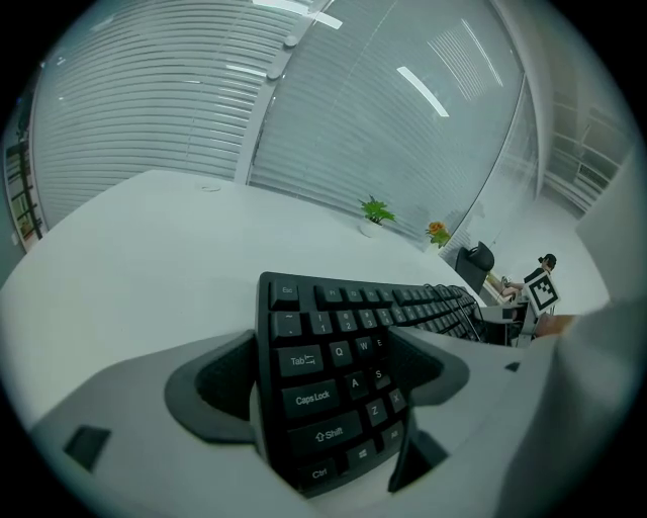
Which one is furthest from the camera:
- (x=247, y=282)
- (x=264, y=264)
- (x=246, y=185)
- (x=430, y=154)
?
(x=430, y=154)

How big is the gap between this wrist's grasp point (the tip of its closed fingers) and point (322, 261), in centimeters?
16.1

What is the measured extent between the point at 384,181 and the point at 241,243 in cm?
51.8

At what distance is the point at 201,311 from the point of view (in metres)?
0.116

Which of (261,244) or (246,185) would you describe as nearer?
(261,244)

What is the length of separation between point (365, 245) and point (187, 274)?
1.222ft

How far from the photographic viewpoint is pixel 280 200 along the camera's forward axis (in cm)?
40.4

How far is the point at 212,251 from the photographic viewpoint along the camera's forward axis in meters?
0.176

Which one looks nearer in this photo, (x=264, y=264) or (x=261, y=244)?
(x=264, y=264)

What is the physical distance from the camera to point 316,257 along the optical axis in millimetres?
268

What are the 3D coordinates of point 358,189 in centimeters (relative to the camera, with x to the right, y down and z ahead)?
(12.0, -23.1, 50.0)

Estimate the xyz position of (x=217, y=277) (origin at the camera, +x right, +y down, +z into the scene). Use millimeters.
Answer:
(-120, 25, 152)

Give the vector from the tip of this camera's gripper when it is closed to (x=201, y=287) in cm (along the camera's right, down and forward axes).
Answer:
(-13.6, -2.0, 2.3)

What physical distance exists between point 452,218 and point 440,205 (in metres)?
0.188

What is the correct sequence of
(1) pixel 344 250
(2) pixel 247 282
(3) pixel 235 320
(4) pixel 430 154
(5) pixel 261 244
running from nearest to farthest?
(3) pixel 235 320 → (2) pixel 247 282 → (5) pixel 261 244 → (1) pixel 344 250 → (4) pixel 430 154

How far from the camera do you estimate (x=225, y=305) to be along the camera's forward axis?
133 millimetres

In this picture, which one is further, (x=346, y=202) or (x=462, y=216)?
(x=462, y=216)

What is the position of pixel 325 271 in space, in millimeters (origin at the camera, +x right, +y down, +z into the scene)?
(2, 26, 245)

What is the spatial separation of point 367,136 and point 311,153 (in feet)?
0.608

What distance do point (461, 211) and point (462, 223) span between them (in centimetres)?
10.8

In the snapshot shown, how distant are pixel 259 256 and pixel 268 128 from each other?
354 mm

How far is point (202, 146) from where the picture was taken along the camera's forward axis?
28.2 centimetres

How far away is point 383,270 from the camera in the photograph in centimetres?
32.7

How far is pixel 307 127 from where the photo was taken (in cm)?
34.4

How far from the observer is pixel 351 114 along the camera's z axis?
342 mm

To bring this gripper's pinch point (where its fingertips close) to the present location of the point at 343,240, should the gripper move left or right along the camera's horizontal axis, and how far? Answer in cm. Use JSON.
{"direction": "right", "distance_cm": 3.9}
